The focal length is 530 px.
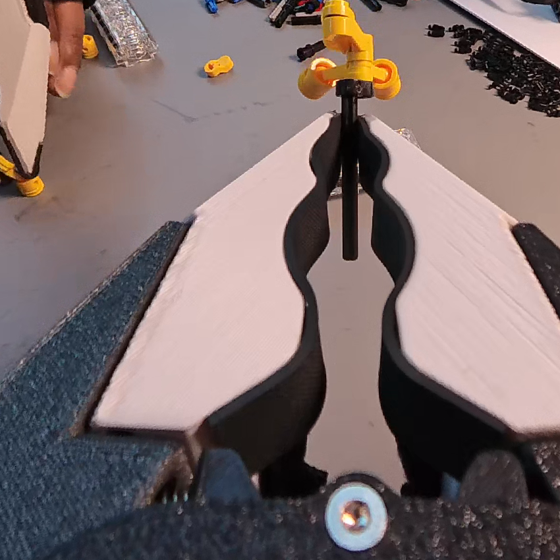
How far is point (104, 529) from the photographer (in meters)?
0.06

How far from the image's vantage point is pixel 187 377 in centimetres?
7.6

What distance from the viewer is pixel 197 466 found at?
0.07m

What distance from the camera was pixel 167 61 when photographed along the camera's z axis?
297 mm

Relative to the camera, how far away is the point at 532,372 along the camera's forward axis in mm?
70

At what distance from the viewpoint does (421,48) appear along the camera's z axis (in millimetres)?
291

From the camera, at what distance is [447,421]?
0.07 meters

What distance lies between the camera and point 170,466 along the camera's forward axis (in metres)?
0.07

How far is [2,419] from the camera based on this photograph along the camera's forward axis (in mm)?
75
